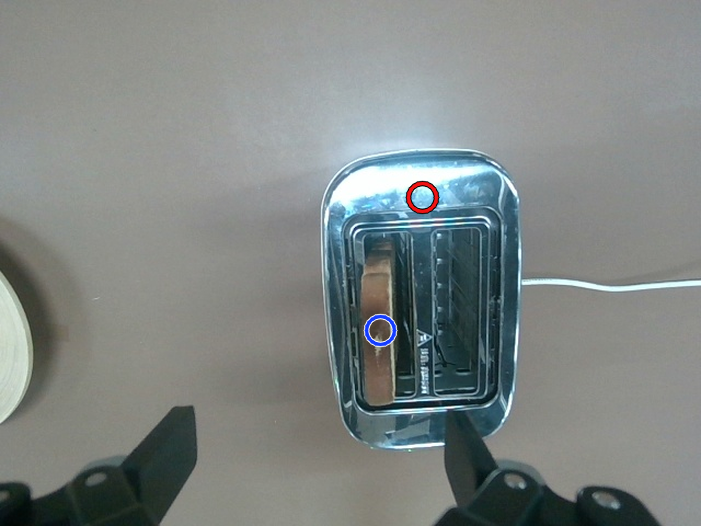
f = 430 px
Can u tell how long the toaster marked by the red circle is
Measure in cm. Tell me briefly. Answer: It's 24.6 cm long.
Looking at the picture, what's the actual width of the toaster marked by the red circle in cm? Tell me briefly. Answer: 15.4 cm or so.
